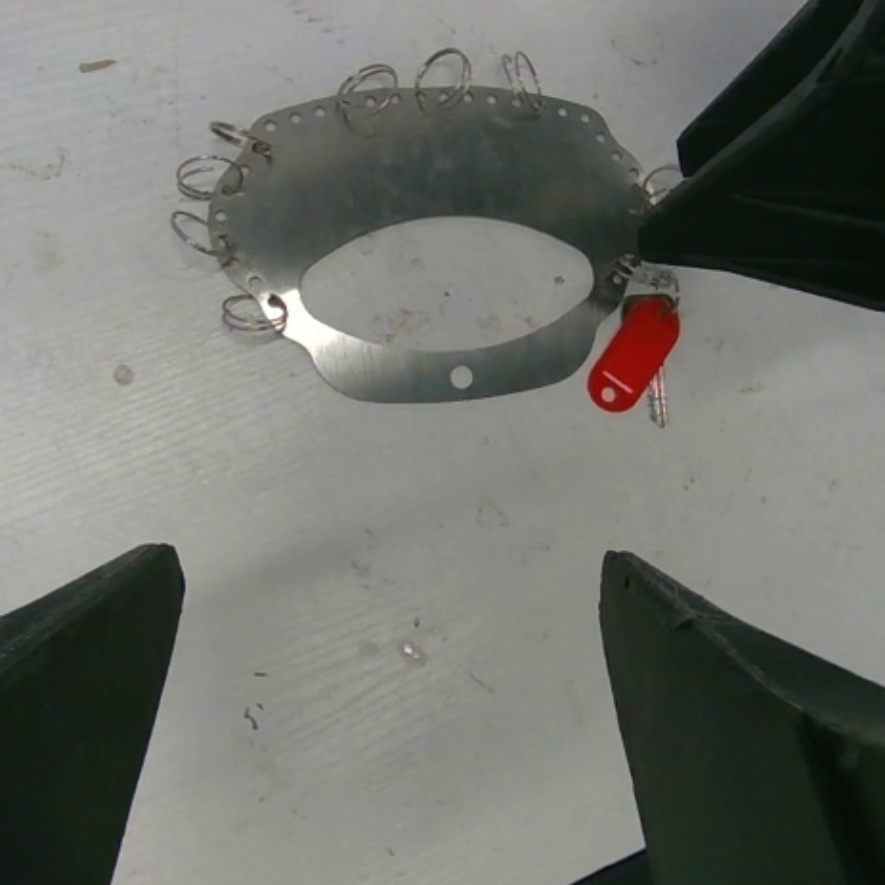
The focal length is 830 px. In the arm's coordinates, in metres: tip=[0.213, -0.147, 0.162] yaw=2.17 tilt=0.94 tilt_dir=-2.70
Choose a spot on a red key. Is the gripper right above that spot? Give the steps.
Red key: pixel (631, 362)
Going straight down, the gripper lands at: (315, 530)
Gap right in the image ~ 0.122 m
Gap up in the image ~ 0.067 m
Image right, in the arm's axes = (cos(yaw), sin(yaw)) = (cos(2.17), sin(2.17)) = (-0.564, 0.826)
Image up, in the arm's axes = (-sin(yaw), cos(yaw)) = (-0.826, -0.564)
Move = gap right * image right + gap up * image up = 0.122 * (-0.564, 0.826) + 0.067 * (-0.826, -0.564) = (-0.124, 0.063) m
Target = tip + move = (0.213, -0.147) + (-0.124, 0.063) = (0.089, -0.084) m
Distance to move = sqrt((-0.124)**2 + 0.063**2) = 0.139 m
Lined up (within 0.02 m)? 0.139 >= 0.02, so no
